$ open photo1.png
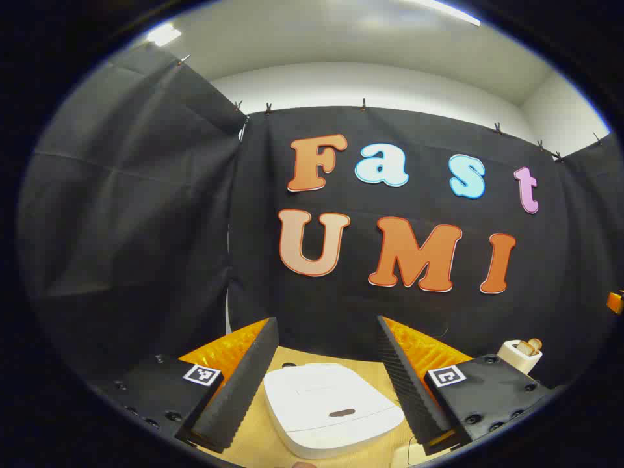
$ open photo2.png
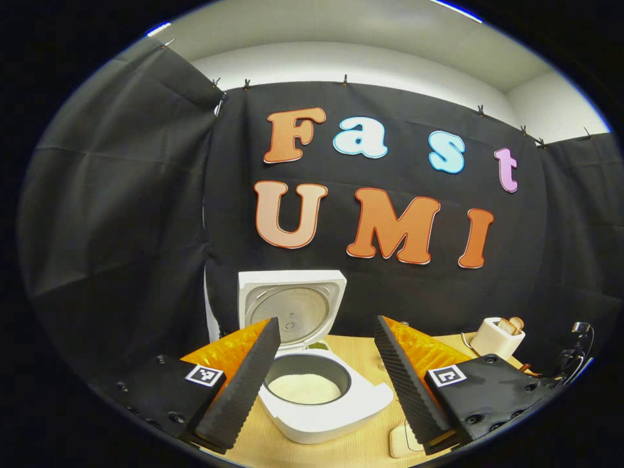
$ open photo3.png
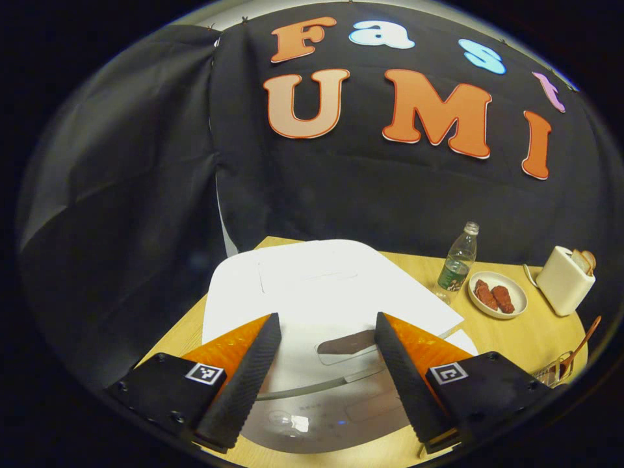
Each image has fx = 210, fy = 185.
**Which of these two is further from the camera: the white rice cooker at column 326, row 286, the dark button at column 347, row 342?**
white rice cooker

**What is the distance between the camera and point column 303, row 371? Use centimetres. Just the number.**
11.6

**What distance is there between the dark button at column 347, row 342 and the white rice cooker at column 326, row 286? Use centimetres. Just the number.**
9.1

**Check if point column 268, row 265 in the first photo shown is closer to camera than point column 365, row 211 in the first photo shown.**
no

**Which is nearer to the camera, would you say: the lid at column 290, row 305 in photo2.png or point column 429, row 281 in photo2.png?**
lid at column 290, row 305 in photo2.png

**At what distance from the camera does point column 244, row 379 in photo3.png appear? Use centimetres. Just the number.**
7.2

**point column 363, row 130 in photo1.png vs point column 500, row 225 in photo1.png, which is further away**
point column 363, row 130 in photo1.png

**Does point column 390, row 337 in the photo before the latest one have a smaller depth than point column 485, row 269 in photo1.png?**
yes

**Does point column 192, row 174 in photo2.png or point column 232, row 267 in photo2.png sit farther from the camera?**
point column 232, row 267 in photo2.png

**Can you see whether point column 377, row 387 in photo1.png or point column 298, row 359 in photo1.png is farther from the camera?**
point column 298, row 359 in photo1.png

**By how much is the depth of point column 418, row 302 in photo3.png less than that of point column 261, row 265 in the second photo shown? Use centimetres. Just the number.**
72.0

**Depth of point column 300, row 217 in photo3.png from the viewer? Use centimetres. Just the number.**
78.5

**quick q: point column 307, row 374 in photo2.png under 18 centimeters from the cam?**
no

